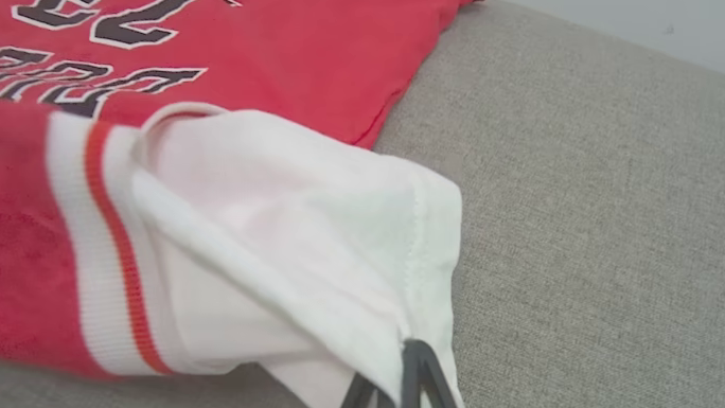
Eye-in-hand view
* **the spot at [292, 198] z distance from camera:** 129 mm
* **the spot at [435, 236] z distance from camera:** 140 mm
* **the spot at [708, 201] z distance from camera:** 237 mm
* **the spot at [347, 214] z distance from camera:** 129 mm
